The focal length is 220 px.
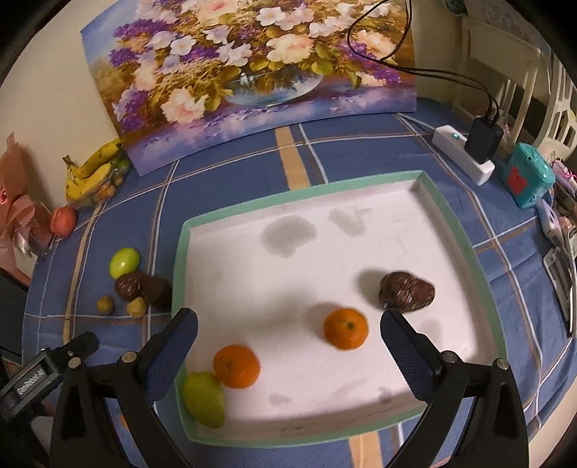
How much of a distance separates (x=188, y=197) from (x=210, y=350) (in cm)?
21.6

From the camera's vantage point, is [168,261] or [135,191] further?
[135,191]

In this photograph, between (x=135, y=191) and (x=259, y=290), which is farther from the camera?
(x=135, y=191)

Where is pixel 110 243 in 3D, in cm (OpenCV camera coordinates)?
(-29.9, -0.6, 28.7)

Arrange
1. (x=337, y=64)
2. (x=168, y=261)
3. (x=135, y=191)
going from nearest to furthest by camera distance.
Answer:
(x=168, y=261) → (x=337, y=64) → (x=135, y=191)

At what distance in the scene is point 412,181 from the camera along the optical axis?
9.01 inches

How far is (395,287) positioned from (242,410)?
169mm

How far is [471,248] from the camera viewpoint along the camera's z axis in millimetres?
162

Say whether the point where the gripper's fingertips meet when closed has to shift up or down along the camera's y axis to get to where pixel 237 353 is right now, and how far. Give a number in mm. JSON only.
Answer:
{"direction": "down", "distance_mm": 47}

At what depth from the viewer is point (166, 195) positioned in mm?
310

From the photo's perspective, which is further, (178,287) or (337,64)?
(337,64)

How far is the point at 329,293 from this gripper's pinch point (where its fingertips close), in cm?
7.8

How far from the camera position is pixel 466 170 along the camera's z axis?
0.243 metres

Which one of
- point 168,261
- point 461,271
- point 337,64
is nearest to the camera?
point 461,271

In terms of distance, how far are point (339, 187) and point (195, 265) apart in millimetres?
183

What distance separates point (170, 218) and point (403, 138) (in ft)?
1.257

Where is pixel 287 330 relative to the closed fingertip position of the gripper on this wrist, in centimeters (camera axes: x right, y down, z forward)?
(-0.1, 3.7, 5.8)

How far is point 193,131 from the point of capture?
1.088 ft

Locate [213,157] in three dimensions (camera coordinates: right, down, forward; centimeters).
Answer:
(-12.6, -15.2, 33.9)

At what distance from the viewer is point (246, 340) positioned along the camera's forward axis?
0.187 m

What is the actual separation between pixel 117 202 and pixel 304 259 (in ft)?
1.297

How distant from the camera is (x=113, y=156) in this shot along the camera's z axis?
32.7 centimetres

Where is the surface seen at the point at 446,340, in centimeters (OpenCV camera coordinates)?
(14.8, 8.7, 15.2)

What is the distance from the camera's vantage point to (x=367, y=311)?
18.2cm

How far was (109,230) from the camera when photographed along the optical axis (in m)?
0.304

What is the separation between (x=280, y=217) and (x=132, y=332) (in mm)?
231

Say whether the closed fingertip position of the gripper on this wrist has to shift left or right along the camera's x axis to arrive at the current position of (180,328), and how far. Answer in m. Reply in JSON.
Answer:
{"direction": "left", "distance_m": 0.048}
